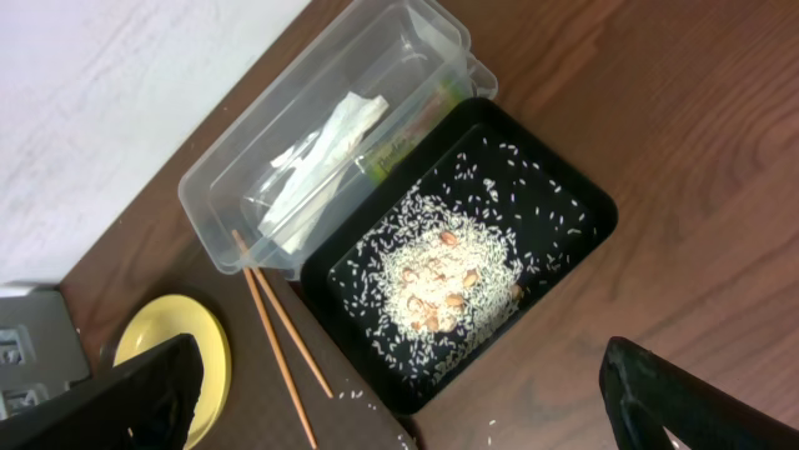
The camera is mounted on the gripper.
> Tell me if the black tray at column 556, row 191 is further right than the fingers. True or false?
True
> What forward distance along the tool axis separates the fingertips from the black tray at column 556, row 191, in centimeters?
29.4 cm
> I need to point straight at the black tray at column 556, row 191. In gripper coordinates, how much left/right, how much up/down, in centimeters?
Right: 15.1 cm and down: 6.2 cm
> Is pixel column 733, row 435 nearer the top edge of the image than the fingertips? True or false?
False
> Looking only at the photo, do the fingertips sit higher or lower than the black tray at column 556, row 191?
Lower
